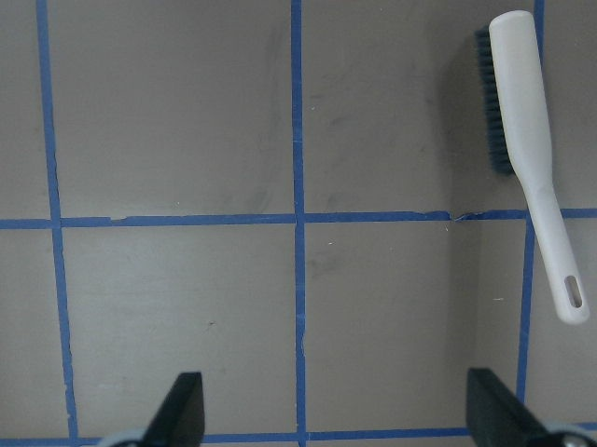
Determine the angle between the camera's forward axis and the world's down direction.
8 degrees
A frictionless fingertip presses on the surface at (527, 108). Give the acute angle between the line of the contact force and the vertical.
6 degrees
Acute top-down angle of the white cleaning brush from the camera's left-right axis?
77 degrees
